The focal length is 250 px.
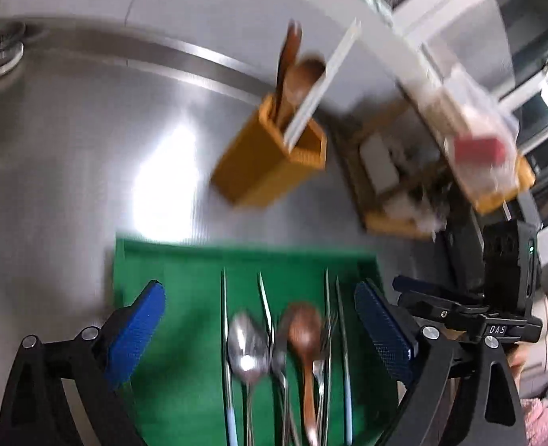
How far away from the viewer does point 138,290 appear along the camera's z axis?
0.167m

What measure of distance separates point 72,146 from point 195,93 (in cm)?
19.4

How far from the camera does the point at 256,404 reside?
0.599 feet

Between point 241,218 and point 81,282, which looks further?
point 241,218

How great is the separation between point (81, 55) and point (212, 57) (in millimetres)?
200

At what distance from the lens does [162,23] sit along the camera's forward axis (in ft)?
0.746

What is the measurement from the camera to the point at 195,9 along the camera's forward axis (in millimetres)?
223

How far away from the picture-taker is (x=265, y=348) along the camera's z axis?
203 millimetres

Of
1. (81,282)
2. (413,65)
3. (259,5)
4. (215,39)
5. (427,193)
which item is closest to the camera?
(81,282)

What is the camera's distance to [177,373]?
0.159m

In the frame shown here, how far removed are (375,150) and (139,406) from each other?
0.559 metres

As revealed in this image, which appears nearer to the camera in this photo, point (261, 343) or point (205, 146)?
point (261, 343)

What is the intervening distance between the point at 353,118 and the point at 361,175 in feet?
0.424

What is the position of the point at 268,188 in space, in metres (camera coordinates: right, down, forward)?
(-0.005, -0.034, 0.242)

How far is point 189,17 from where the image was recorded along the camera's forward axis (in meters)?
0.232

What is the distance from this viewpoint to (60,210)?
6.00 inches

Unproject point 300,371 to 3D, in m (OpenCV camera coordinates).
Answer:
(0.029, 0.155, 0.224)

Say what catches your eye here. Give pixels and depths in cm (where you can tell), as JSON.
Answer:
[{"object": "yellow-brown utensil holder", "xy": [269, 161], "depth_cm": 21.1}, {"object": "white stick", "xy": [325, 77], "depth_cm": 21.4}, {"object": "red label", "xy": [480, 150]}, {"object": "green tray", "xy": [181, 273], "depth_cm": 19.6}, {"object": "wooden rack", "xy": [393, 181]}, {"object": "wooden spoon", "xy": [305, 333], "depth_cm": 22.6}]
